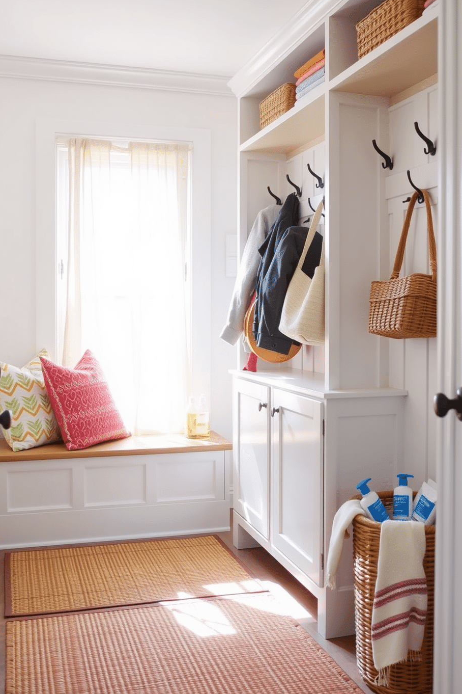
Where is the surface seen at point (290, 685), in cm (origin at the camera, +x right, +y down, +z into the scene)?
(19, 106, 210)

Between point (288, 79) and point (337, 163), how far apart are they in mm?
989

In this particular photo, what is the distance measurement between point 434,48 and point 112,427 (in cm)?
241

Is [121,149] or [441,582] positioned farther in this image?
[121,149]

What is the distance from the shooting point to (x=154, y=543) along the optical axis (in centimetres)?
348

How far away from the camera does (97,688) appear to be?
81.9 inches

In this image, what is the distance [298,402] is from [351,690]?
101cm

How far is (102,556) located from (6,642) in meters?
0.91

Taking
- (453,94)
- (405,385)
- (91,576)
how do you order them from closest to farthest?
(453,94) < (405,385) < (91,576)

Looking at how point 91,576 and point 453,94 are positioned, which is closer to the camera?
point 453,94

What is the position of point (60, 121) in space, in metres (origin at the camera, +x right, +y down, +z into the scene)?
(-0.95, -1.26, 3.80)

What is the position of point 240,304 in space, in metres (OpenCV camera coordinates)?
(0.04, -0.20, 3.21)

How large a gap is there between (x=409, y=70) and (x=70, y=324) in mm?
2289

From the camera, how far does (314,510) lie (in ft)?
8.19

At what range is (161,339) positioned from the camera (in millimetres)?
4007

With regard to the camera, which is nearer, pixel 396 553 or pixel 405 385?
pixel 396 553

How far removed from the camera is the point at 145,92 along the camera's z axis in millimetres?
3963

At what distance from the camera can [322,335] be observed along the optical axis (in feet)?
8.55

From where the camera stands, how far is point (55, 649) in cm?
233

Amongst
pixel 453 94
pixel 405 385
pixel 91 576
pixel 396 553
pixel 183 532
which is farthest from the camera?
pixel 183 532

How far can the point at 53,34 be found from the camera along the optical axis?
3340 millimetres

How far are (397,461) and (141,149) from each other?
2.42 m

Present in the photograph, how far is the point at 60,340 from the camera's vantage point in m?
3.86
